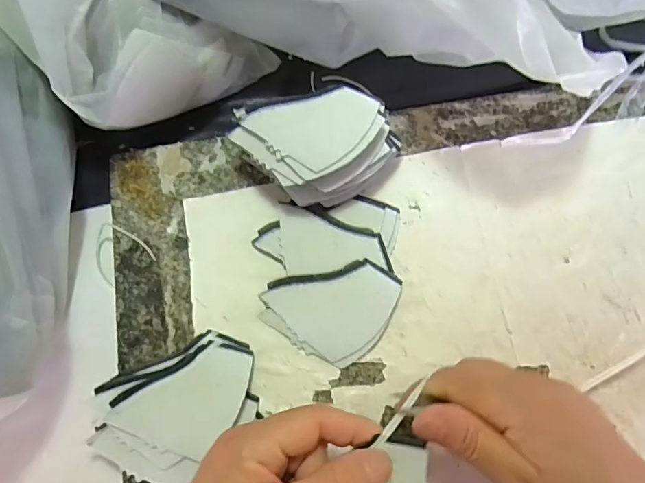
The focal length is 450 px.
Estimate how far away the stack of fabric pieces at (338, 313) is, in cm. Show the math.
Opposite edges: (260, 298), (399, 298)
Physical span ≈ 9.9 cm
Apparent span = 399 - 260 = 139 px
Depth = focal length × physical span / apparent span = 450 × 9.9 / 139 = 32.1 cm
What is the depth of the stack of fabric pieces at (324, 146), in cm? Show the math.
Opposite edges: (229, 138), (398, 138)
Physical span ≈ 12.5 cm
Apparent span = 398 - 229 = 169 px
Depth = focal length × physical span / apparent span = 450 × 12.5 / 169 = 33.3 cm
